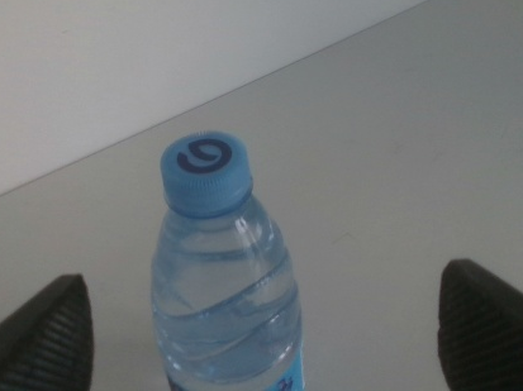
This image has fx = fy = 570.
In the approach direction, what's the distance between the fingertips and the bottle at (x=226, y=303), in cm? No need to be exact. 10 centimeters.
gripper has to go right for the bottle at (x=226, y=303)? No.
